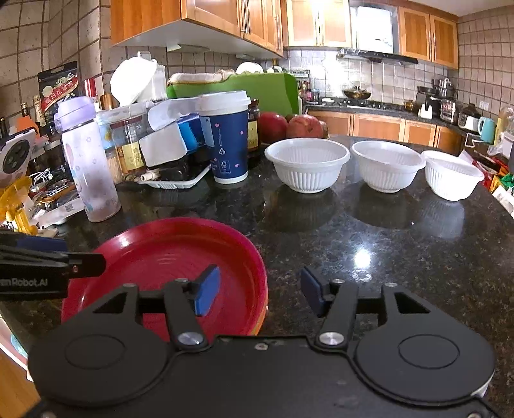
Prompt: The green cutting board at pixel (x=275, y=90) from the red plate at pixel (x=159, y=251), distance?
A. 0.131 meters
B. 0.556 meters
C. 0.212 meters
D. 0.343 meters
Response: B.

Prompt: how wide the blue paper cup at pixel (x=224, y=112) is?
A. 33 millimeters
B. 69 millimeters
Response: B.

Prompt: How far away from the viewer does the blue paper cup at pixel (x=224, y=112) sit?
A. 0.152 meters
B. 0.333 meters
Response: B.

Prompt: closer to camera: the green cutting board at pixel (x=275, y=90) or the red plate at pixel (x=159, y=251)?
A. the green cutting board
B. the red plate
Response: B.

